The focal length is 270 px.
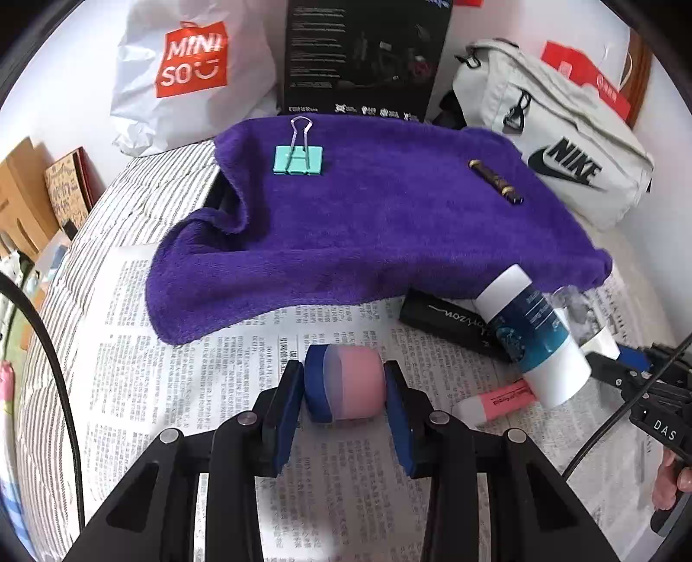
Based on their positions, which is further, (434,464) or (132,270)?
(132,270)

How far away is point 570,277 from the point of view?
0.157 m

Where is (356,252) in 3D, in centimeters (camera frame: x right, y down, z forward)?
(0.7, -2.3, 12.5)

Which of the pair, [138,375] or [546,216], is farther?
[546,216]

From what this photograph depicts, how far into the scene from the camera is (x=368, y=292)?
0.144 metres

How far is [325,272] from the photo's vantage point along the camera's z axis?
0.418ft

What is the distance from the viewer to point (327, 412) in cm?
10.3

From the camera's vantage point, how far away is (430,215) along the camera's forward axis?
198mm

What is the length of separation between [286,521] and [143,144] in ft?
1.357

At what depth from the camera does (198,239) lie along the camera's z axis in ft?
0.406

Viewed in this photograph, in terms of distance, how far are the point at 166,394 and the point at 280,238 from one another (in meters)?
0.120

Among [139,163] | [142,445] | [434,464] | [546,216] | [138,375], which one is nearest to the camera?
[434,464]

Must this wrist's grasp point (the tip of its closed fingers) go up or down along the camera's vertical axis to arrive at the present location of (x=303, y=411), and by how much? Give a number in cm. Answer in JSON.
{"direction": "down", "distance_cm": 1.8}

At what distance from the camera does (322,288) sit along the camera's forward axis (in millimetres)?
136

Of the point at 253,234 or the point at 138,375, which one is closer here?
the point at 138,375

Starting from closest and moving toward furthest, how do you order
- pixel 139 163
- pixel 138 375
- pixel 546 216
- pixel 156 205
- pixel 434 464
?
pixel 434 464 < pixel 138 375 < pixel 156 205 < pixel 546 216 < pixel 139 163

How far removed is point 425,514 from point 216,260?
156 millimetres

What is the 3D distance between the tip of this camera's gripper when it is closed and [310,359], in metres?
0.027

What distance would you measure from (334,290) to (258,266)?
41 mm

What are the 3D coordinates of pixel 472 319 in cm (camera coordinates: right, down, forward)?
(7.6, 1.1, 14.1)

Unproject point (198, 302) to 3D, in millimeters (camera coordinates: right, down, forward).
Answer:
(-73, 1, 121)

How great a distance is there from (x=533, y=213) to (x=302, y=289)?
0.272 meters

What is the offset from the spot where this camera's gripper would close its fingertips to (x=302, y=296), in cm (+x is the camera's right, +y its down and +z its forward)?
(-2.1, -3.7, 0.9)

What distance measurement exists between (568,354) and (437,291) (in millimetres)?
87

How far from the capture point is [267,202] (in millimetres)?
190

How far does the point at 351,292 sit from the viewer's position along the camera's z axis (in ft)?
0.464

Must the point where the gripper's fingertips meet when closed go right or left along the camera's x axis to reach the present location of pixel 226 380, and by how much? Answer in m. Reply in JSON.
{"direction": "left", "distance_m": 0.059}
